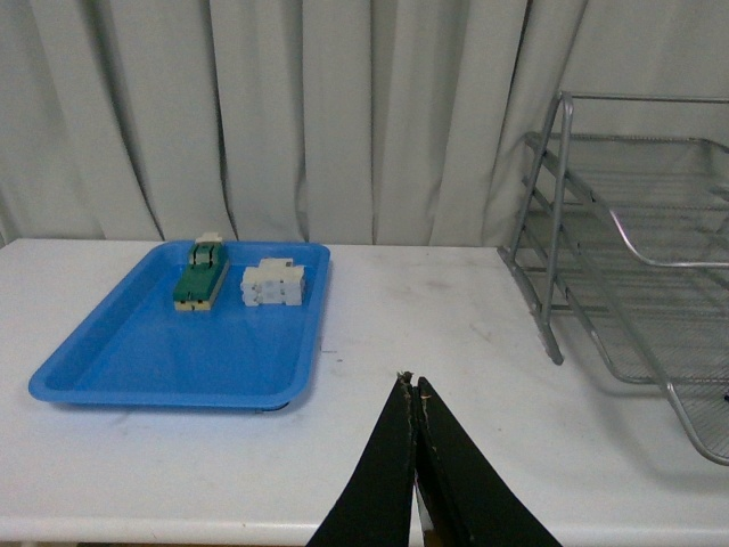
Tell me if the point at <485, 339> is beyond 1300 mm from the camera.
No
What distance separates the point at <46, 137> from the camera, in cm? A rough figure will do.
About 64 cm
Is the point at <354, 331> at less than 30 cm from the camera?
No
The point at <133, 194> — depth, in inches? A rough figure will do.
About 27 in
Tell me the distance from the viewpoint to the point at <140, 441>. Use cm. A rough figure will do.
About 41 cm
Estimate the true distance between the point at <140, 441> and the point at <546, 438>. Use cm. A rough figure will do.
About 37 cm
